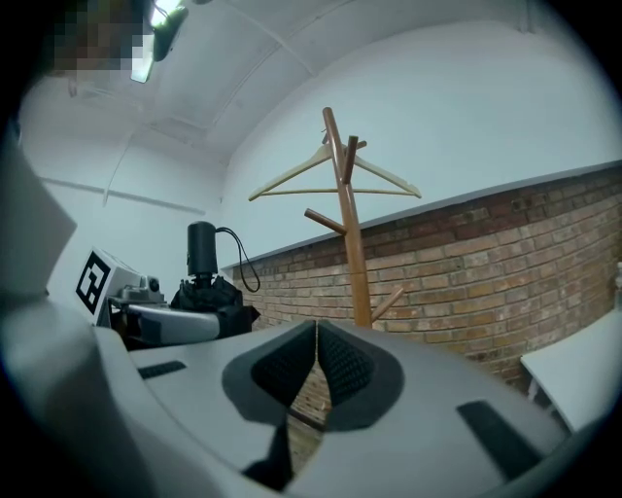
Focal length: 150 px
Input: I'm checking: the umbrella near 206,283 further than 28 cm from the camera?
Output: No.
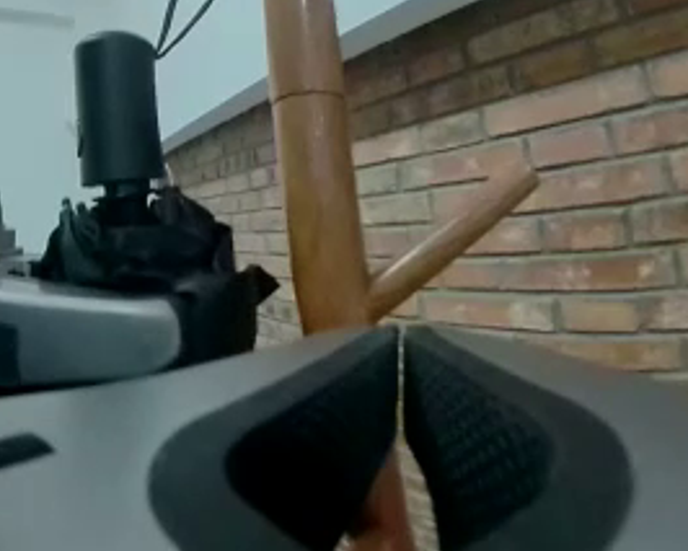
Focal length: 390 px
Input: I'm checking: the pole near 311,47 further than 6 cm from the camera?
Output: Yes.
